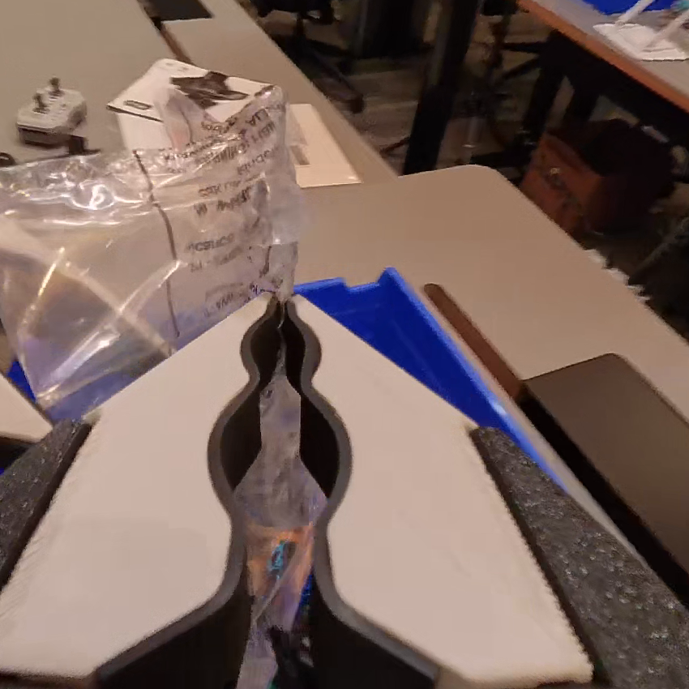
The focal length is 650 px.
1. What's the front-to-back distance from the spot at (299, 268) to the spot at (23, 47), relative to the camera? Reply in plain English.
My estimate is 43.7 cm.
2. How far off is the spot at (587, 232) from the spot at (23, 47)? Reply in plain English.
191.1 cm
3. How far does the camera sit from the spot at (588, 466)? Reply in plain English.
About 46.1 cm.
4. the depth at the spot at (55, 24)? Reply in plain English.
The spot at (55, 24) sits about 106.3 cm away.
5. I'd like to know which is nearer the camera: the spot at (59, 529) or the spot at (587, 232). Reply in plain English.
The spot at (59, 529) is nearer.
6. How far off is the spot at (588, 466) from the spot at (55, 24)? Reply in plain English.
My estimate is 108.0 cm.
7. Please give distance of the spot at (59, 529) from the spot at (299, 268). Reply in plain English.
roughly 48.8 cm
